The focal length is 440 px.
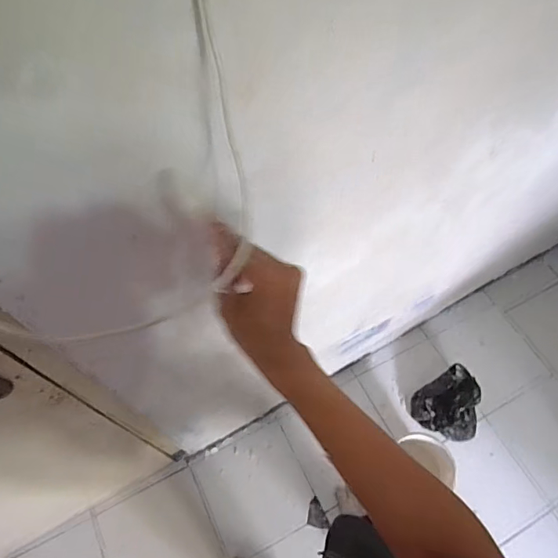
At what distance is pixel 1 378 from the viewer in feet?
1.663

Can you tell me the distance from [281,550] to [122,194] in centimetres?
123.6

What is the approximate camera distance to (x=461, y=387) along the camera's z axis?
4.569 ft

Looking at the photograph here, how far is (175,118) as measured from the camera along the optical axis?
329 millimetres

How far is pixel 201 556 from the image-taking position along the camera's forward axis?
127.0cm

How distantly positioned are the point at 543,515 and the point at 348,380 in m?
0.694

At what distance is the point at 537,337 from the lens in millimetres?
1629

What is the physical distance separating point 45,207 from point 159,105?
0.116 metres

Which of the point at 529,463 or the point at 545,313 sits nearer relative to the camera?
the point at 529,463

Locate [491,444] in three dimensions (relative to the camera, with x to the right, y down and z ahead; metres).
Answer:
(0.678, 0.528, 1.410)

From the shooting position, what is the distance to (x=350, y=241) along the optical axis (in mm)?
681

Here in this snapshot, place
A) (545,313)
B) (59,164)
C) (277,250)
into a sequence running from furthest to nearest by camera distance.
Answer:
(545,313), (277,250), (59,164)

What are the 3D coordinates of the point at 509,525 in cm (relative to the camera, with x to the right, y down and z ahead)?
(69.1, 74.0, 132.8)

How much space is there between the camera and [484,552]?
33.4 cm

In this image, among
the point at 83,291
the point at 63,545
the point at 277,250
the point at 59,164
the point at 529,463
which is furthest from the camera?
the point at 529,463

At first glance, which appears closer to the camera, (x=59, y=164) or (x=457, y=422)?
(x=59, y=164)

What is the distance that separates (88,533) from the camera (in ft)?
4.133

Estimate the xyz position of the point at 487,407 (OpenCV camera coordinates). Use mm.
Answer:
(690, 425, 1467)

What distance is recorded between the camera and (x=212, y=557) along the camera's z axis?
126.9cm

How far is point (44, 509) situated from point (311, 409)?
1.038m

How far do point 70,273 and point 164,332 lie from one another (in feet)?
0.701

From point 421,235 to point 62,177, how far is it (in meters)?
0.653

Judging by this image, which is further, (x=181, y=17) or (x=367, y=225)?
(x=367, y=225)
